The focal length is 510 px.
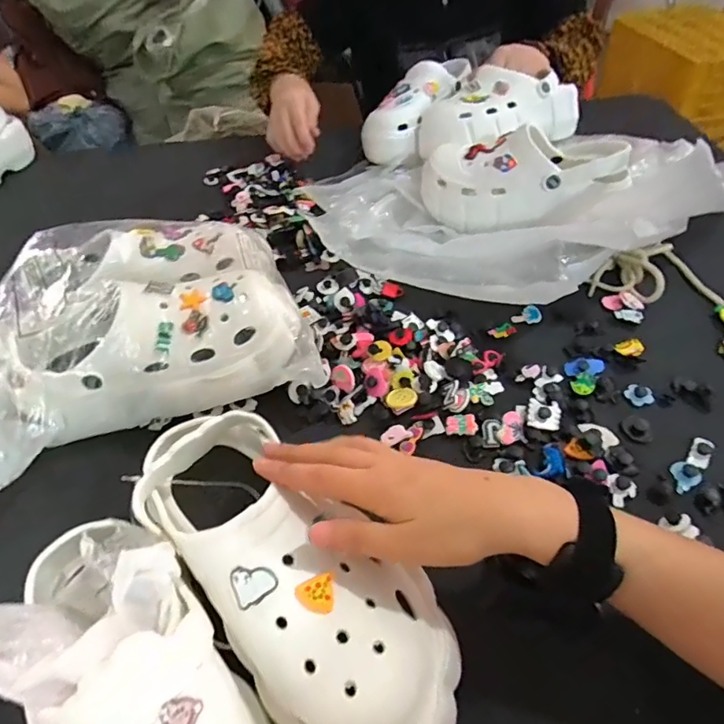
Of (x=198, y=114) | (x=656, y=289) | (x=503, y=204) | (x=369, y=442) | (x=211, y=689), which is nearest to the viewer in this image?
(x=211, y=689)

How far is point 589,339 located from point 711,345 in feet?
0.373

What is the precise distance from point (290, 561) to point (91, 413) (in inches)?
10.12

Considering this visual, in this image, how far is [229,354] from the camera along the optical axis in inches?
18.24

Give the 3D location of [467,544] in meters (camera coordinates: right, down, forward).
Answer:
(0.059, 0.102, 0.286)

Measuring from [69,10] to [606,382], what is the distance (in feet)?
8.715

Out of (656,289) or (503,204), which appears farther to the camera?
(503,204)

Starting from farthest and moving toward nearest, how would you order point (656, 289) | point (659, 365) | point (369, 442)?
point (656, 289) → point (659, 365) → point (369, 442)

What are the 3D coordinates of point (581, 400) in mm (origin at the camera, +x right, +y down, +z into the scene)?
(201, 36, 468)

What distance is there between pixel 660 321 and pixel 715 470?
0.170m

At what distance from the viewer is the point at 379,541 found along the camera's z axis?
28.8 centimetres

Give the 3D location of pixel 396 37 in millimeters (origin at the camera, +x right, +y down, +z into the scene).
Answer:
(64, -606, 952)

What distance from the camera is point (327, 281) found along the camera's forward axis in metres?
0.622

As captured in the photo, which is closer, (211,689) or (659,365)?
(211,689)

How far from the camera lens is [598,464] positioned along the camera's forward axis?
0.419m

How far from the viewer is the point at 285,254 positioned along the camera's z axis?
0.651 meters

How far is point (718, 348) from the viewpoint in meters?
0.508

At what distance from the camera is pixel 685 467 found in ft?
1.360

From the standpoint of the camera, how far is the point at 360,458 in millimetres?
330

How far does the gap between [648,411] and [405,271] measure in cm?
29.2

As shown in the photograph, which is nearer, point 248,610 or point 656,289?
point 248,610

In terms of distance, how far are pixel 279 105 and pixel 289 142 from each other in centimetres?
5.7

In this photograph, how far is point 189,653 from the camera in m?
0.270
